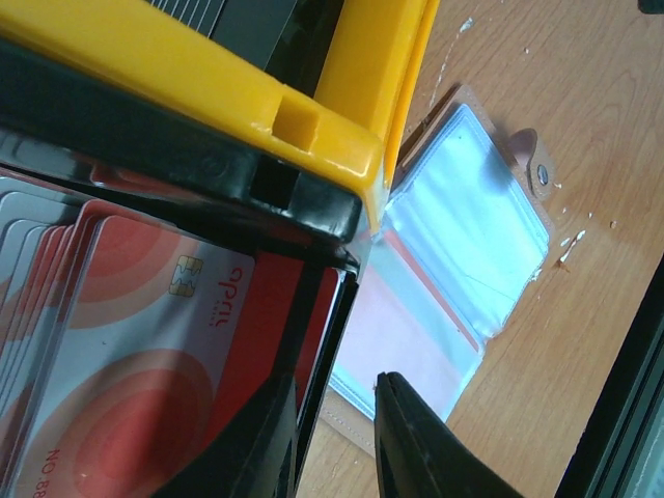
**Question:** camera to the spot at (x=604, y=131) distance pls
(in mm)
**Answer:** 261 millimeters.

**Question:** please estimate depth for the spot at (x=119, y=358)
(in mm)
**Answer:** 101 millimeters.

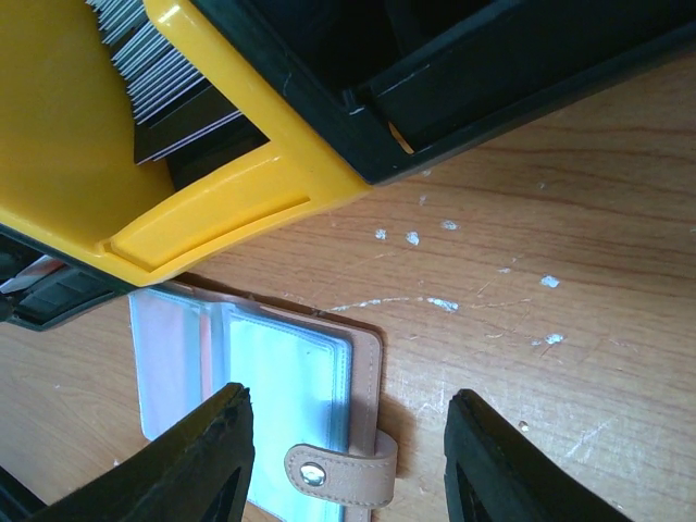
**Question:** camera to the spot at (x=585, y=443) distance pls
(in mm)
**Answer:** 129 millimeters.

**Question:** please estimate depth for the spot at (x=271, y=477)
(in mm)
**Answer:** 194 millimeters.

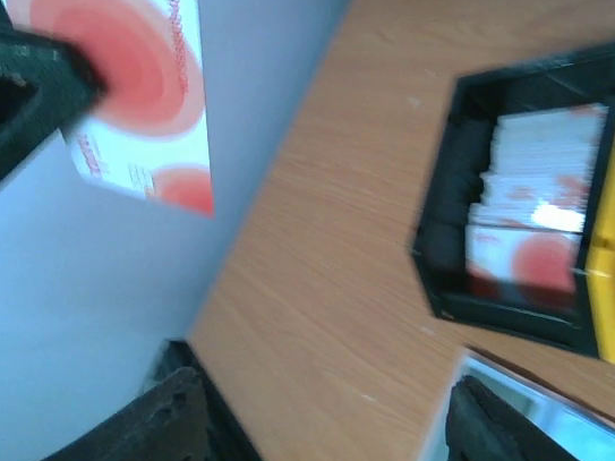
**Question:** camera to the spot at (x=258, y=103) distance pls
(in mm)
**Answer:** 700 millimeters.

**Question:** please estimate depth for the spot at (x=606, y=135)
(in mm)
**Answer:** 237 millimeters.

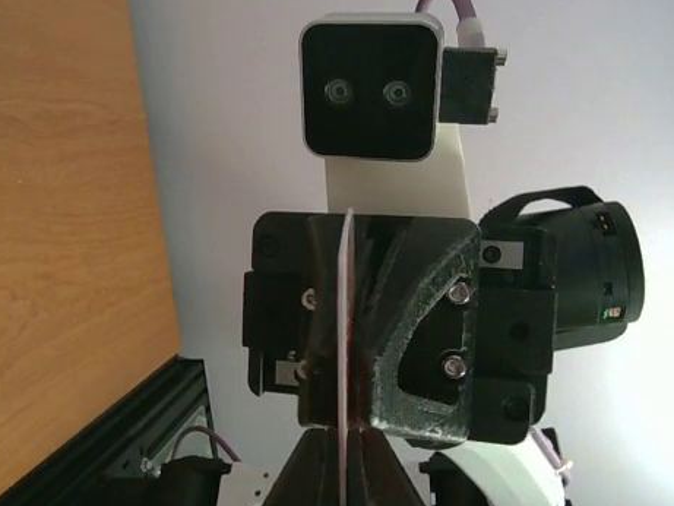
**Question:** camera to the spot at (x=550, y=357) distance pls
(in mm)
**Answer:** 185 millimeters.

**Question:** please estimate depth for the spot at (x=424, y=127)
(in mm)
**Answer:** 179 millimeters.

